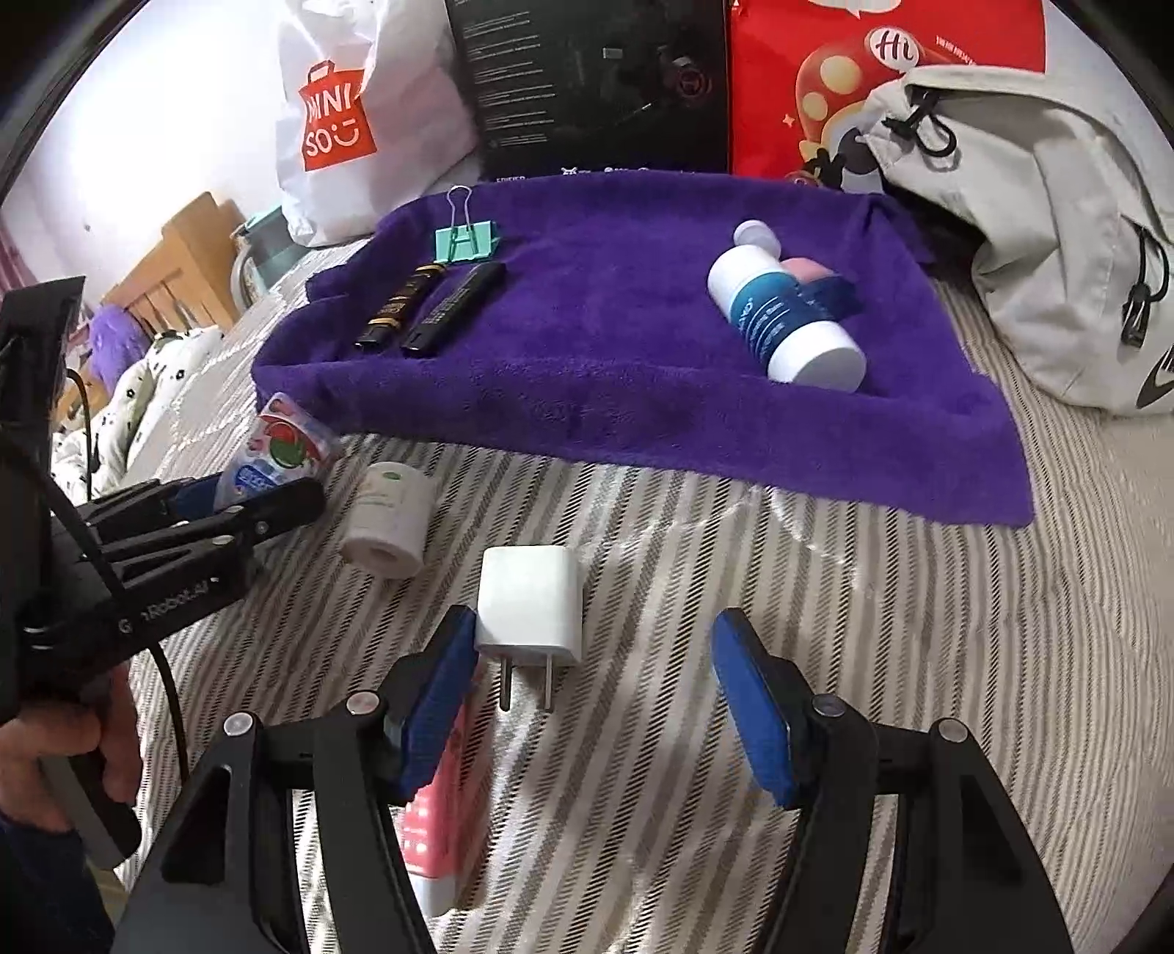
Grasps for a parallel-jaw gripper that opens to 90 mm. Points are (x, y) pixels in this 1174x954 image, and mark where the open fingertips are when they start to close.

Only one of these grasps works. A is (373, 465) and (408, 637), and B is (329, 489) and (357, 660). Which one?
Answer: A

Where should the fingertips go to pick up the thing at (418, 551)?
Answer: [[416, 593], [438, 471]]

